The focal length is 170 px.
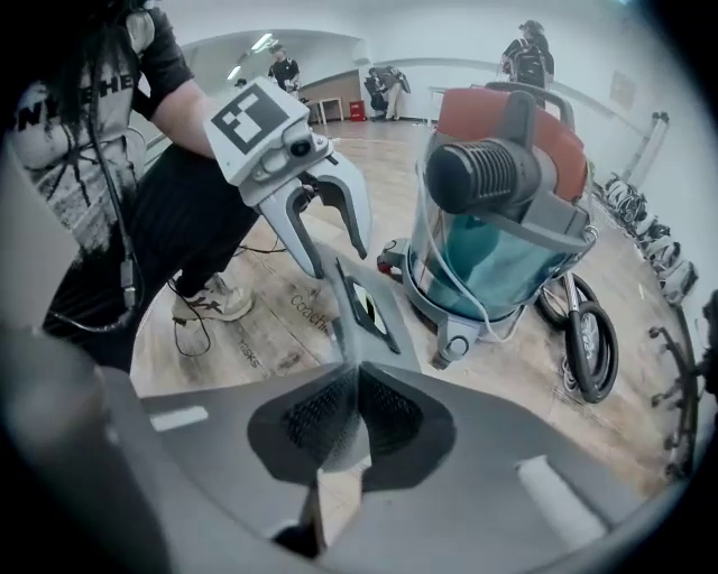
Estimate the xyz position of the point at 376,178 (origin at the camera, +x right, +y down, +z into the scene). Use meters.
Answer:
(0.100, -0.607, 0.930)

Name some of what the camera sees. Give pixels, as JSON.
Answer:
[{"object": "coiled black hose", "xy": [590, 338]}, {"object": "fabric", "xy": [365, 314]}]

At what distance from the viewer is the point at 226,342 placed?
0.415m

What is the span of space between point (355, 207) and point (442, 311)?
265 millimetres

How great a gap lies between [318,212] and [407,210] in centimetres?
40.9

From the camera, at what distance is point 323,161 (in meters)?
0.150

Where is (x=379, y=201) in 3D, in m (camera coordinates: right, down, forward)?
(0.095, -0.375, 0.764)

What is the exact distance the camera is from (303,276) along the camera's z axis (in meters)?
0.529

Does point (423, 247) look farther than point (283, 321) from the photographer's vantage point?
No

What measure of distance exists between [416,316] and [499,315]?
193mm

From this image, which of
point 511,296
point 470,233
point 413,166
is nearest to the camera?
point 470,233

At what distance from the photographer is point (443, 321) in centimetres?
31.5

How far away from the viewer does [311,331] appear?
0.421 meters

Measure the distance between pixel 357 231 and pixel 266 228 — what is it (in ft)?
2.418

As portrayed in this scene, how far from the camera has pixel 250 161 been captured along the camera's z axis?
0.116 meters

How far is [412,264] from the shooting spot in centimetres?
37.6

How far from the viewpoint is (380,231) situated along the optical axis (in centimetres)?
62.7

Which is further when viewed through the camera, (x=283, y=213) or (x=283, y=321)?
(x=283, y=321)
